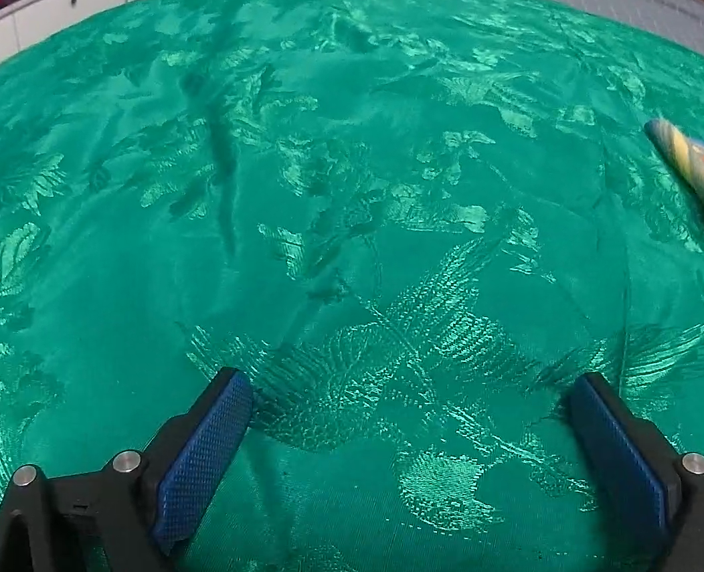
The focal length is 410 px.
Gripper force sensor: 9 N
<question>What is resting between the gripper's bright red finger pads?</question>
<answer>The finger pads are blue rather than red, and nothing but the fabric is seen between them.</answer>
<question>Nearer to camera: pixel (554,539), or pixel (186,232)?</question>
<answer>Pixel (554,539).</answer>
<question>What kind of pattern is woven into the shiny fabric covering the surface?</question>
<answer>It has a leafy, floral pattern woven into it.</answer>
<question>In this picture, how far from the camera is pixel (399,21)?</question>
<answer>Approximately 348 mm.</answer>
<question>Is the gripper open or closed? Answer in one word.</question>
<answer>Open</answer>
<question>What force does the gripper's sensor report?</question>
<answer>The gripper's sensor reports a force of 9 N.</answer>
